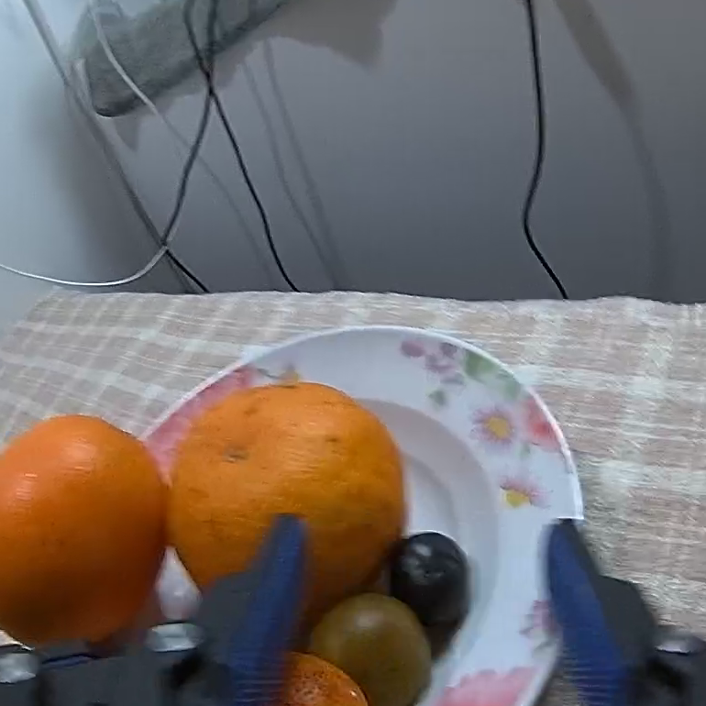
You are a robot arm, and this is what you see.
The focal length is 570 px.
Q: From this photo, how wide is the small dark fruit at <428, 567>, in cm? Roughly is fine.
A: roughly 2 cm
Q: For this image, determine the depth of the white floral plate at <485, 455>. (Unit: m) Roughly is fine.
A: I'd estimate 0.17 m.
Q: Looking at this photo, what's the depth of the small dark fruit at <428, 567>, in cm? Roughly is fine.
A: Maybe 14 cm.
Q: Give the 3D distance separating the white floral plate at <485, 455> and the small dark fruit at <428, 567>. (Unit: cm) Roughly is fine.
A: roughly 4 cm
